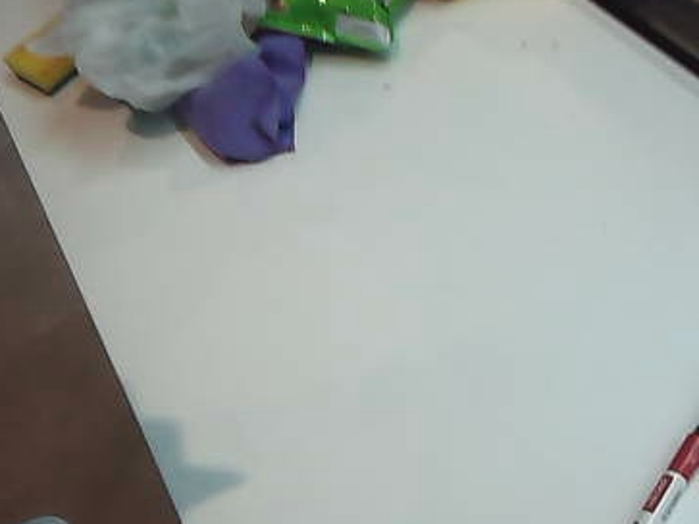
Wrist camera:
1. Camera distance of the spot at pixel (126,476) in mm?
1575
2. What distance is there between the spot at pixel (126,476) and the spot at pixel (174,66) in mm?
969
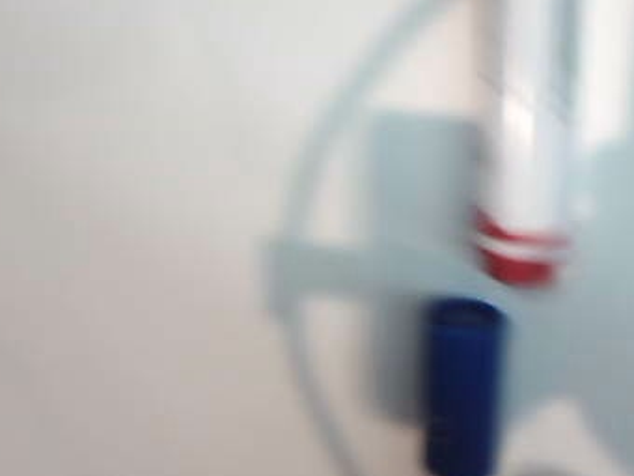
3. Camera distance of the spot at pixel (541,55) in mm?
130
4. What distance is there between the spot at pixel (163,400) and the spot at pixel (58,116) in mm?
65
